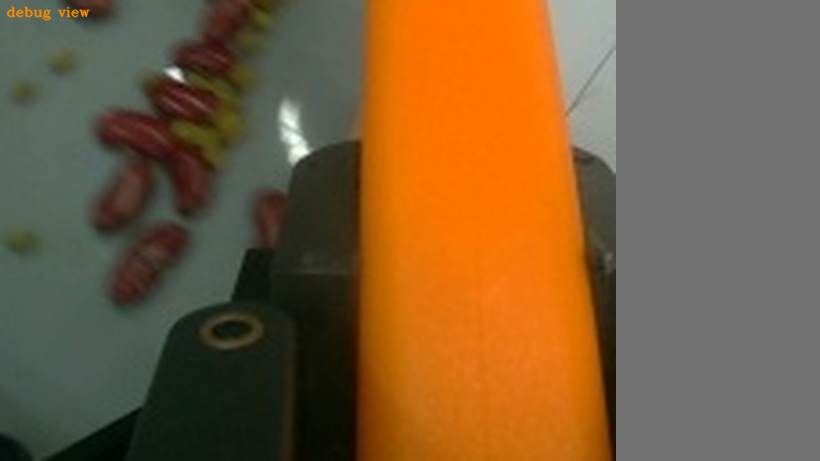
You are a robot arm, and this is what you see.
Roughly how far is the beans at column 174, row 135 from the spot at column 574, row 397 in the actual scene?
Estimated: 11.5 centimetres.
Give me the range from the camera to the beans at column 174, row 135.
About 16.7 centimetres from the camera.
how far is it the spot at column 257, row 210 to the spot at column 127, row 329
Somewhere around 3.3 centimetres.
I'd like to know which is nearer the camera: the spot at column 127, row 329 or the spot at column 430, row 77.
The spot at column 430, row 77 is nearer.
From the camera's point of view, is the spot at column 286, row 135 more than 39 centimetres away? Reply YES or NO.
NO
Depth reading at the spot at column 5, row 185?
Roughly 17.0 centimetres.
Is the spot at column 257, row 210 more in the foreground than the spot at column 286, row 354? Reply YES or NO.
NO
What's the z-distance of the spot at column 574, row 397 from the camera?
I'd say 7.1 centimetres.
